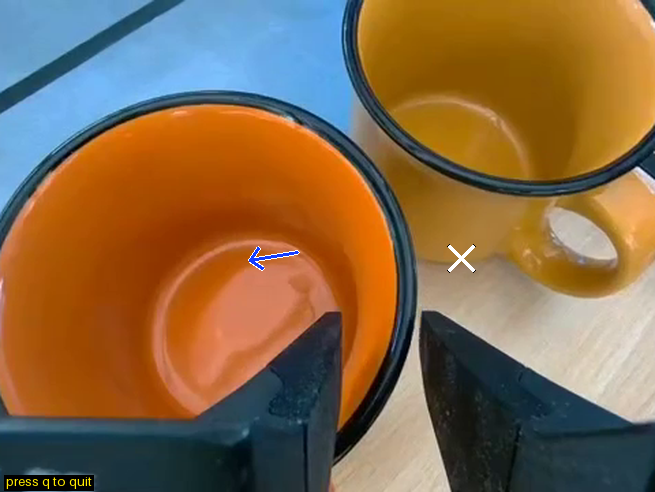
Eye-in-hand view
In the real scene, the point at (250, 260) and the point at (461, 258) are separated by ten centimetres, point to point.
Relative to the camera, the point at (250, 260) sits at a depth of sixteen centimetres.
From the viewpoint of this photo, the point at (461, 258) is twenty centimetres away.
